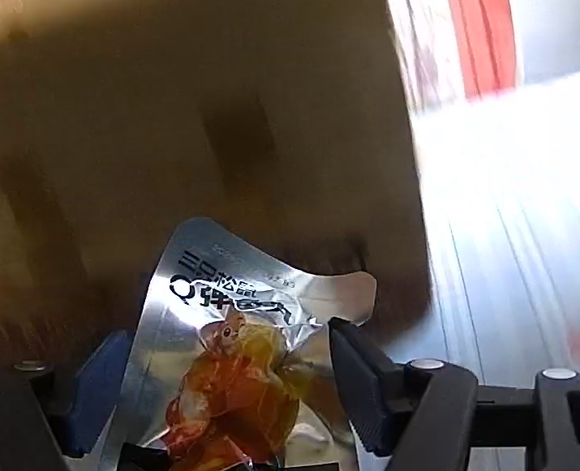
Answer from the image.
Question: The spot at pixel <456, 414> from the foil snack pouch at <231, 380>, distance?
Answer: Roughly 0.061 meters in a straight line.

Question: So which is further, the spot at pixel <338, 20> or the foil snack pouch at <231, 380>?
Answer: That would be the spot at pixel <338, 20>.

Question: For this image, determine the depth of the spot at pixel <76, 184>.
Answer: Approximately 0.275 meters.

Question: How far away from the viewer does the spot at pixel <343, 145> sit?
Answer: I'd say 0.264 meters.

